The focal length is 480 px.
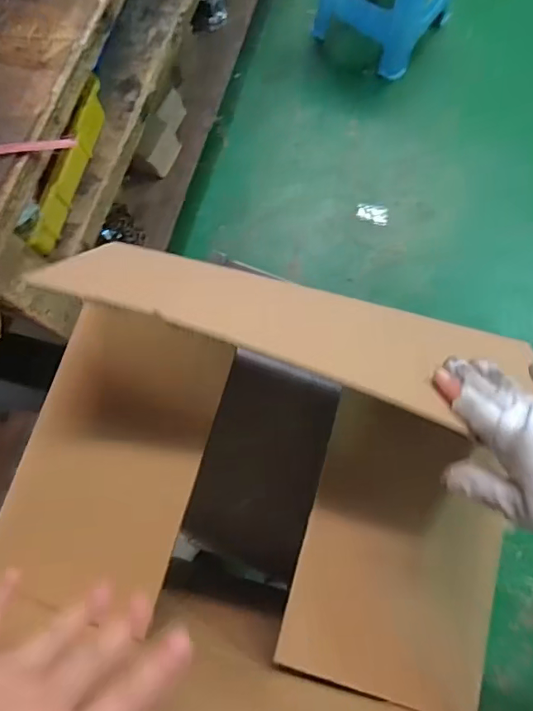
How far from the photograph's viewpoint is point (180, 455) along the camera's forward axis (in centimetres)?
43.1

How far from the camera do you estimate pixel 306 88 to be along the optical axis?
149.2 centimetres

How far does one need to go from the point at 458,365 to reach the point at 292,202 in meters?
1.082

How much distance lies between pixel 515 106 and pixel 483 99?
9.8 centimetres

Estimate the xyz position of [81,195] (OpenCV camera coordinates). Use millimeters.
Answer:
(-323, -279, 806)

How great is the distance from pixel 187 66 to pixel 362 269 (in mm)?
738

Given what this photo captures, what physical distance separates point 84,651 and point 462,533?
335 mm

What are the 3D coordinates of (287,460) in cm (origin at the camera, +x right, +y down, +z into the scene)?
(3.0, 15.4, 72.3)

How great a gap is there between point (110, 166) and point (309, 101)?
0.905 m

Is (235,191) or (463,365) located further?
(235,191)

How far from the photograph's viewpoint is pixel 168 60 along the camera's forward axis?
89.5 cm

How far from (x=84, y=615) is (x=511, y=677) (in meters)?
1.304

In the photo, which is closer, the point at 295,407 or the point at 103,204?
the point at 295,407

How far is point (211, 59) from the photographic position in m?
1.245

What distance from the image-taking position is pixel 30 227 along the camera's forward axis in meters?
0.724

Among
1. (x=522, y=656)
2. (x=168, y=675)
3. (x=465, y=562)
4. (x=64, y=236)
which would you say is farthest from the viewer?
(x=522, y=656)

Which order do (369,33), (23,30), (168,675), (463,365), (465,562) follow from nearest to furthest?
(168,675) < (463,365) < (465,562) < (23,30) < (369,33)

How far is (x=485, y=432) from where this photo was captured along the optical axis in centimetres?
34.9

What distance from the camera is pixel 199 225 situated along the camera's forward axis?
1.323 meters

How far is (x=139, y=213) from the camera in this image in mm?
1205

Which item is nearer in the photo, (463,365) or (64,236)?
(463,365)

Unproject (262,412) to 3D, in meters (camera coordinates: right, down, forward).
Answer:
(-0.007, 0.086, 0.733)

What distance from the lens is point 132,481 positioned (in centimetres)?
41.2
